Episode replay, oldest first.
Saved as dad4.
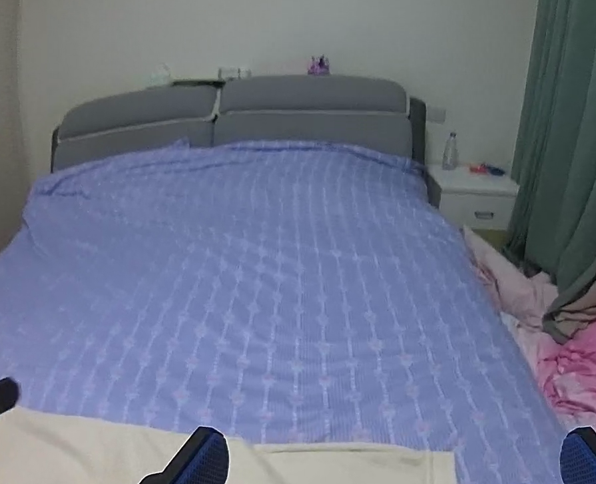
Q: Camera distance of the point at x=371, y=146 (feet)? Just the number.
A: 5.9
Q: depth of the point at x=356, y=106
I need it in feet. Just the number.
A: 6.1
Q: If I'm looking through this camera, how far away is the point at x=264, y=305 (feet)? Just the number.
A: 3.0
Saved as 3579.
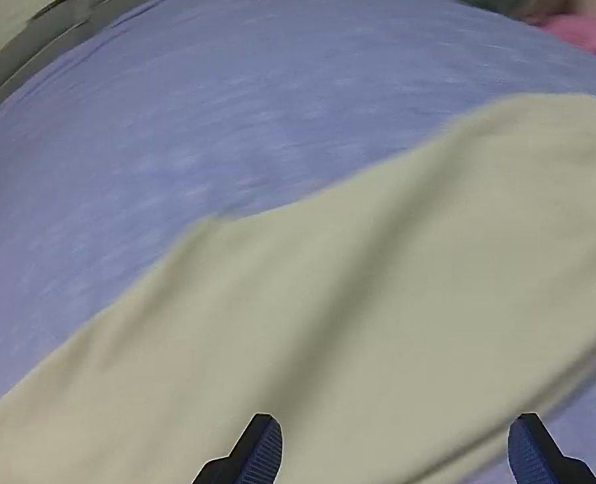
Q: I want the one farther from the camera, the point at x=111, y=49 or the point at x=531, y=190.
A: point at x=111, y=49
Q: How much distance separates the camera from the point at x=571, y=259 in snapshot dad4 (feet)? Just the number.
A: 4.6
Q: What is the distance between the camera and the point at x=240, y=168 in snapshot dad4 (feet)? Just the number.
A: 5.3
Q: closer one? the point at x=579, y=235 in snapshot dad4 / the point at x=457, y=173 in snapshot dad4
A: point at x=579, y=235 in snapshot dad4
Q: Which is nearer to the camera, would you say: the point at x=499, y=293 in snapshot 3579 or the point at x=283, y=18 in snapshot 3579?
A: point at x=499, y=293 in snapshot 3579
